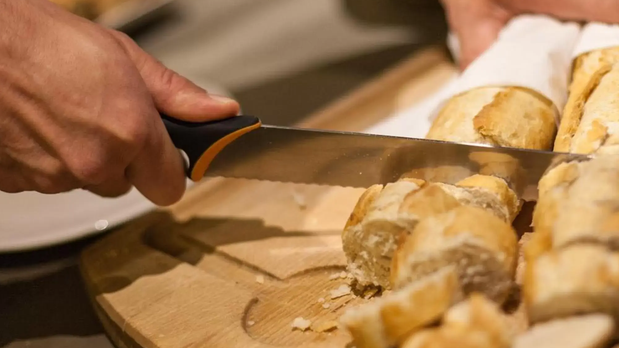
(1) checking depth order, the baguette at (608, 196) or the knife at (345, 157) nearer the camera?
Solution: baguette
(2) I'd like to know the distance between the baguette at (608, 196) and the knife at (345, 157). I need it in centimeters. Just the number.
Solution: 18
